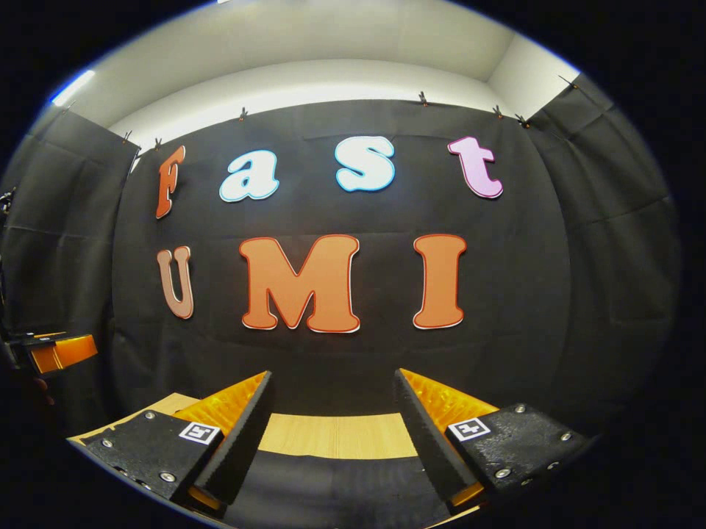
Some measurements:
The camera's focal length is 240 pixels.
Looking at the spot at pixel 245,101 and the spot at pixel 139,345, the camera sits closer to the spot at pixel 139,345.
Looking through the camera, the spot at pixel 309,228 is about 66.4 cm away.
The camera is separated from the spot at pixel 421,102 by 72.2 cm.
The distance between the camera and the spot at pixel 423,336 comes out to 64.9 cm.
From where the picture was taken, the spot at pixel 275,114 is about 70.8 cm away.
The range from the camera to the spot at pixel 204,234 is 67.6 cm.
